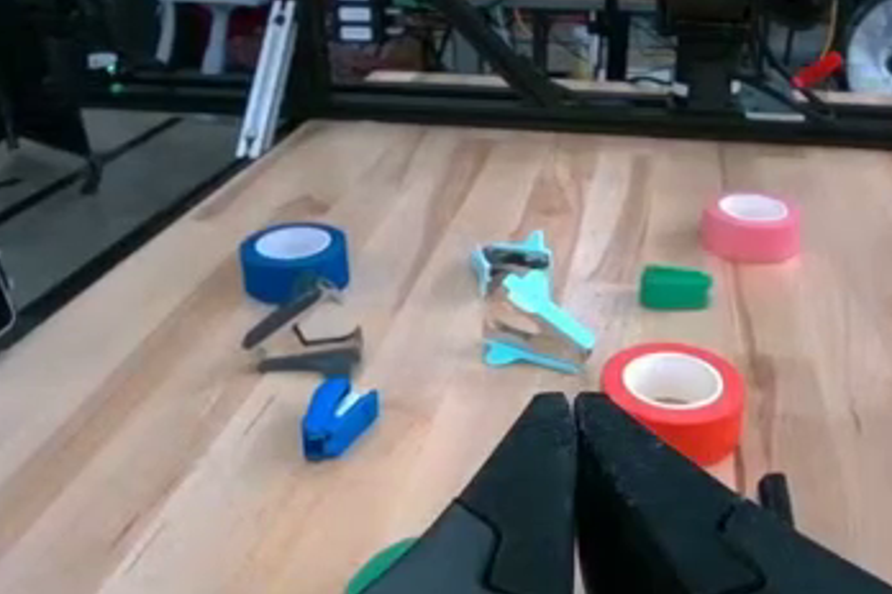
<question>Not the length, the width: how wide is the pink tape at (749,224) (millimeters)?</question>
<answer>57</answer>
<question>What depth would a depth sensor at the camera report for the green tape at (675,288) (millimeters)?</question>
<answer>461</answer>
